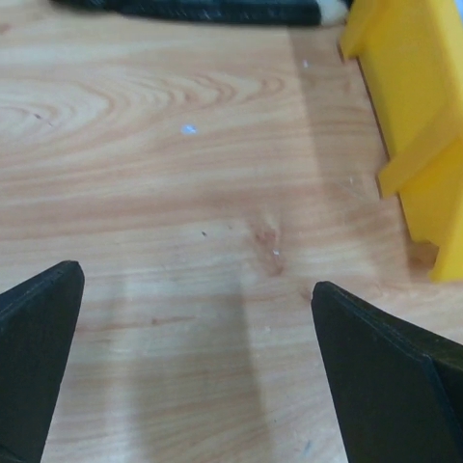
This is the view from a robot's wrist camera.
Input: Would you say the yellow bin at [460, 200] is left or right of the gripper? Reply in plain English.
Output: To line up with the yellow bin at [460, 200], the gripper must shift right.
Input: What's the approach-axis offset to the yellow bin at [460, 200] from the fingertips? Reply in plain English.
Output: To be level with the yellow bin at [460, 200], the gripper must still advance 3.1 cm.
